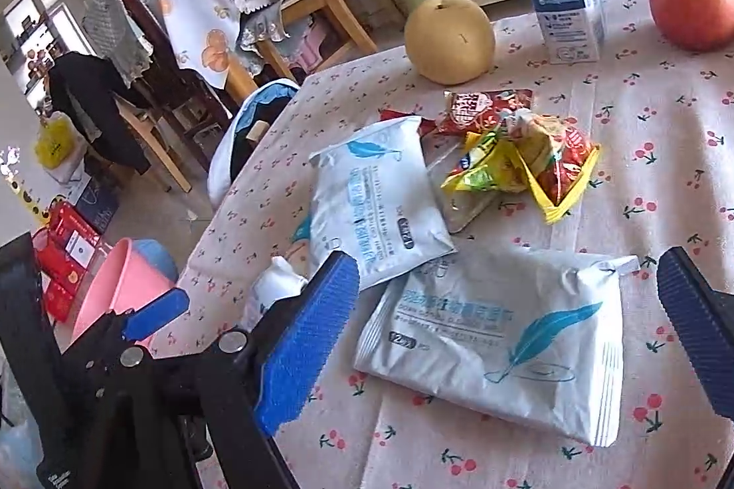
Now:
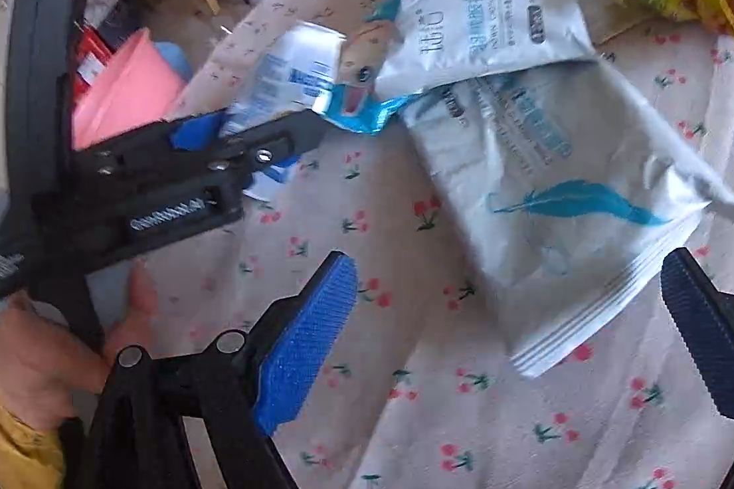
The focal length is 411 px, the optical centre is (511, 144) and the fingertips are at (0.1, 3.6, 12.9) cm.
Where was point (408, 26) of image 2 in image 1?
[319, 252]
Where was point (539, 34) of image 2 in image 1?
[410, 241]
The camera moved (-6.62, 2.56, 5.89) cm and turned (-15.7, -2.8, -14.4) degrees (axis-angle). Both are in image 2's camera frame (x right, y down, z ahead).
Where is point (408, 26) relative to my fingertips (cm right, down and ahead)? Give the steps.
Match in image 1: (319, 252)
Lens distortion: too large to triangulate
Depth: about 17.9 cm
Right of the camera: about -4.7 cm
Down from the camera: about -5.4 cm
Offset = (right, down, depth) - fingertips = (-4.7, -5.4, 17.9) - (0.1, 3.6, 12.9) = (-4.8, -9.0, 5.0) cm
Would closing now pinch that exact spot? no
